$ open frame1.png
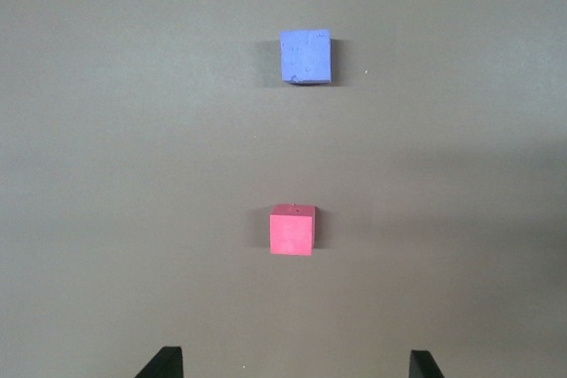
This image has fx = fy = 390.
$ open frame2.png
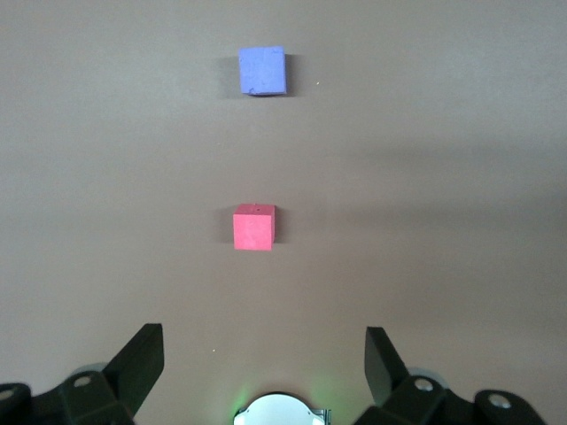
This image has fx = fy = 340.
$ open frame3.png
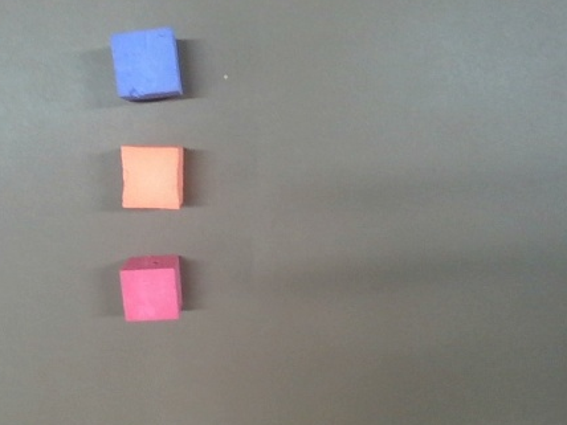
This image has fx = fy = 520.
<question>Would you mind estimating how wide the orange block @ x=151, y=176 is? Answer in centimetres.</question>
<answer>approximately 6.3 centimeters</answer>
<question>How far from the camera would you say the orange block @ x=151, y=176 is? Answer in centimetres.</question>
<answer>approximately 53.2 centimeters</answer>
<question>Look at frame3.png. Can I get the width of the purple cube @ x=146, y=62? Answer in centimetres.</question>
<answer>approximately 6.3 centimeters</answer>
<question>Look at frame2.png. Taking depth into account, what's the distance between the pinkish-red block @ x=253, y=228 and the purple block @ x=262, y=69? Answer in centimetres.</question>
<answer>approximately 23.1 centimeters</answer>
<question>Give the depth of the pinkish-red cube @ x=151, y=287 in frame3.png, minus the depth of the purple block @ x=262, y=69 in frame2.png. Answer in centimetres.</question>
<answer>9.3 centimeters</answer>
